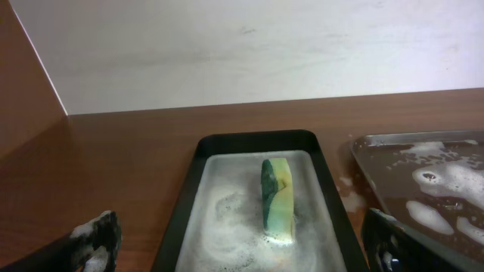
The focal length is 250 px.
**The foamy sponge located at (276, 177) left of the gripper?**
no

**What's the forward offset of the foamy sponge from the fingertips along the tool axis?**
7.0 in

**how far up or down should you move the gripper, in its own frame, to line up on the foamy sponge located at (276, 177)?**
4.1 in down

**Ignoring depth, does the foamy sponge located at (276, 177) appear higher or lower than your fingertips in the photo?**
higher

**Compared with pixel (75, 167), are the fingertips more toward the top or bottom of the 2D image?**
bottom

